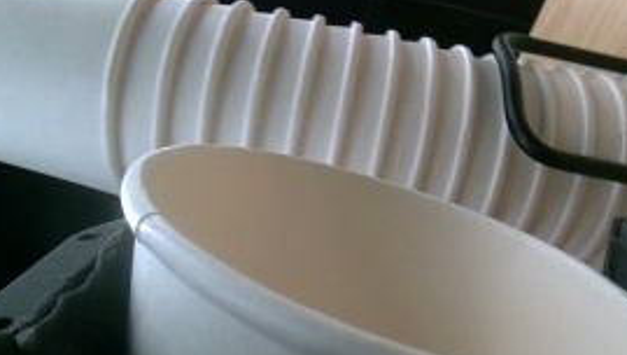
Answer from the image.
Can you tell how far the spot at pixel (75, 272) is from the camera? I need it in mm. 71 mm from the camera.
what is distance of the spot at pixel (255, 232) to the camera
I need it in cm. That's 10.3 cm.
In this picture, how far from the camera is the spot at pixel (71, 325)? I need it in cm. I'd say 6.6 cm.
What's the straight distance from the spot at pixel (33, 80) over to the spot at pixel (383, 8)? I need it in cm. roughly 135.9 cm
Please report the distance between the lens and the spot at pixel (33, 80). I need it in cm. Looks like 17.8 cm.
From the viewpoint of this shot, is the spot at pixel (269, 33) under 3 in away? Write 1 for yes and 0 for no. 0
